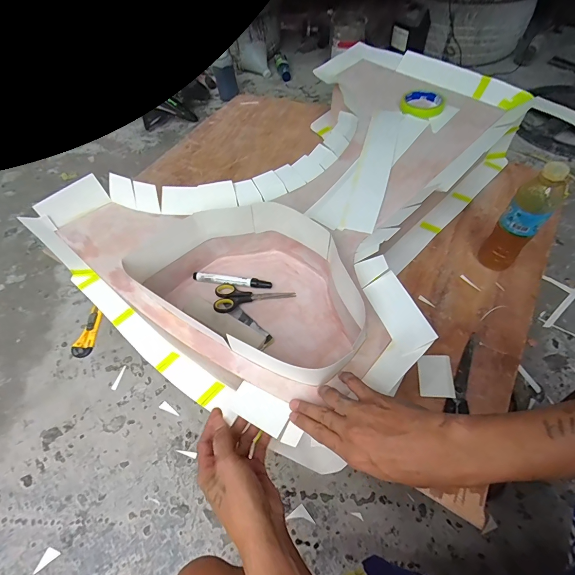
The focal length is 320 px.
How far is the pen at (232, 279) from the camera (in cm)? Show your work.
Edges: (192, 276), (272, 285)
True span across the line of sight ≈ 14.4 cm
Span in pixels = √((272 − 192)² + (285 − 276)²) = 81 px
Distance = focal length × true span / span in pixels = 320 × 14.4 / 81 = 56.9 cm
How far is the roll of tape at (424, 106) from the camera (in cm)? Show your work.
Edges: (401, 99), (443, 109)
True span across the line of sight ≈ 9.5 cm
Span in pixels = √((443 − 401)² + (109 − 99)²) = 43 px
Distance = focal length × true span / span in pixels = 320 × 9.5 / 43 = 70.7 cm
